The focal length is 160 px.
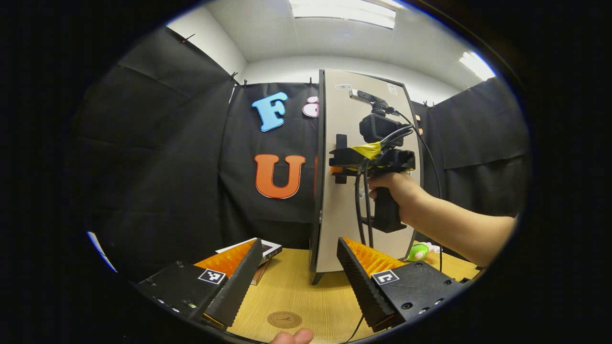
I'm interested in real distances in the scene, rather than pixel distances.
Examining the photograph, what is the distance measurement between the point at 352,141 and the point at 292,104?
2.593ft

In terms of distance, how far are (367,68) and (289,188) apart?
5.769 ft

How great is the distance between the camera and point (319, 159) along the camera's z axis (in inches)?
17.60

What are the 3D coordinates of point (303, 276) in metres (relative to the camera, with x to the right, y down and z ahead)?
(-0.005, 0.495, 0.494)

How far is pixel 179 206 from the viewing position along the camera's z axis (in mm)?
603

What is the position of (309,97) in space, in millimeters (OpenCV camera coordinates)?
(39, -659, 1061)

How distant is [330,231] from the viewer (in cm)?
41.0

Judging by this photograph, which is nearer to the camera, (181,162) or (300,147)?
(181,162)

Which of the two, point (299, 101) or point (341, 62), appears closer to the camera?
point (299, 101)

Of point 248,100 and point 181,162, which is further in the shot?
point 248,100

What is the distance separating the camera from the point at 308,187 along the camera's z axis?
34.06 inches

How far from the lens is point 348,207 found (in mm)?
419

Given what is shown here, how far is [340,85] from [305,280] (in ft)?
2.84

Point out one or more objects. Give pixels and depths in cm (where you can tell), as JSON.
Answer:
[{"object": "wooden table", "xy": [297, 291]}, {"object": "round brown coaster", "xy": [284, 319]}, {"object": "tall beige cabinet door", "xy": [342, 209], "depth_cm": 41.8}, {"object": "flat box", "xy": [267, 250], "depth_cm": 53.8}, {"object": "green toy", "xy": [420, 250], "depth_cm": 44.2}]

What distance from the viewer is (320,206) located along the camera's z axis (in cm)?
42.3

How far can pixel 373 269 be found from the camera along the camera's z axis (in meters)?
0.08

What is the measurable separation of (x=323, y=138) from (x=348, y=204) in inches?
9.30

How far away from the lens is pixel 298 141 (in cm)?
95.1
